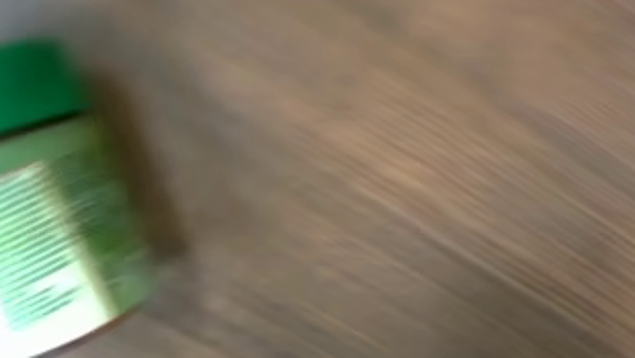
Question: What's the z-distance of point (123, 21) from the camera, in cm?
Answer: 23 centimetres

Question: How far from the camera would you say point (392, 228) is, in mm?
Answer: 247 millimetres

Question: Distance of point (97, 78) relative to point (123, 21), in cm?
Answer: 2 centimetres

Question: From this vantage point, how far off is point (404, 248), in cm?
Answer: 25 centimetres

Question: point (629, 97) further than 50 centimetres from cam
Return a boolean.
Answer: False

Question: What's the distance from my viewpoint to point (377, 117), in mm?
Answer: 242 millimetres

